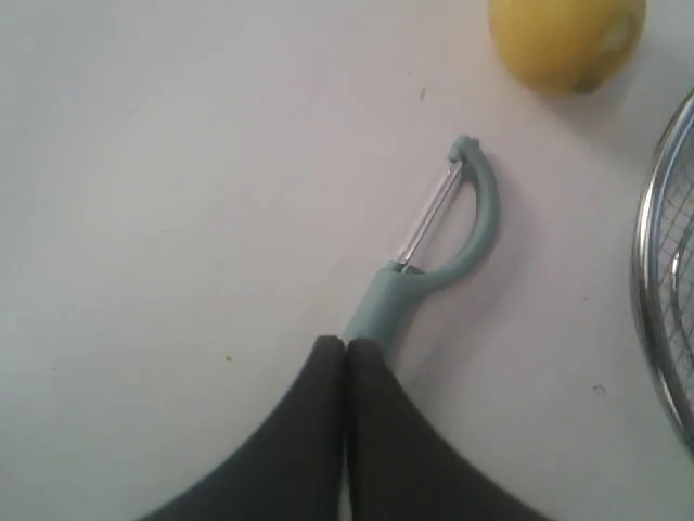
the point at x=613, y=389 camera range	217 mm
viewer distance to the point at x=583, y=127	232 mm
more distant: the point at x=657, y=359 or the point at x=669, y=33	the point at x=669, y=33
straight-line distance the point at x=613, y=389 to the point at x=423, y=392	77 mm
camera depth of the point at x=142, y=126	223 mm
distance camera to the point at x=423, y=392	213 mm
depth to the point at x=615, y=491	211 mm
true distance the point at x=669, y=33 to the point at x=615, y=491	197 mm
